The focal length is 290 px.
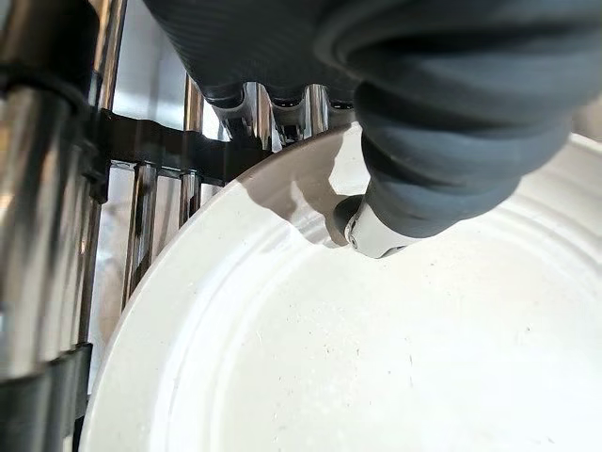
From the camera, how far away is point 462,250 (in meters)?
0.12

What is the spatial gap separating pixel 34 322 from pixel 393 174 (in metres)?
0.09

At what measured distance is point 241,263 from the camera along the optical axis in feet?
0.39

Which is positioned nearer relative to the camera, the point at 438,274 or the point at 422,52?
the point at 422,52

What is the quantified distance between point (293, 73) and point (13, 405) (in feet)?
0.35

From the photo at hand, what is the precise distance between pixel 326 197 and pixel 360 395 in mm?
79

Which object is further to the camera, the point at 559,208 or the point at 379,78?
the point at 559,208

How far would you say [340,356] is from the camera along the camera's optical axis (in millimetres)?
116

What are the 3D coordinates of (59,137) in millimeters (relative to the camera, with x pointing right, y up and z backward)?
(-63, 27, -75)

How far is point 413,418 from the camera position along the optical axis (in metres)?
0.11

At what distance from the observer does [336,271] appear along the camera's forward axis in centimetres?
12.3

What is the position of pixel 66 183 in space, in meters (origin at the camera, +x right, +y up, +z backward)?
(-0.065, 0.016, -0.079)

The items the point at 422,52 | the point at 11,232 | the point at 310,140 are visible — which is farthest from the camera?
the point at 310,140

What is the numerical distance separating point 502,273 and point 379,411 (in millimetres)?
73

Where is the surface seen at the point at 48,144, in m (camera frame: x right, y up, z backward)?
(-0.064, 0.024, -0.072)

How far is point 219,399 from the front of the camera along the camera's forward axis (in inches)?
4.63

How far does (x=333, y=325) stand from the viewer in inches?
4.65

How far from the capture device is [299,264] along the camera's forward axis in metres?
0.12

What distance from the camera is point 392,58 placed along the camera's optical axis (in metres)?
0.05

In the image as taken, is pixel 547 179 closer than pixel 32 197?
No

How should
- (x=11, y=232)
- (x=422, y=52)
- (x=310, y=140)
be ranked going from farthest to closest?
(x=310, y=140) > (x=11, y=232) > (x=422, y=52)

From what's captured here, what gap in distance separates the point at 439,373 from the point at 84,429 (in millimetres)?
130
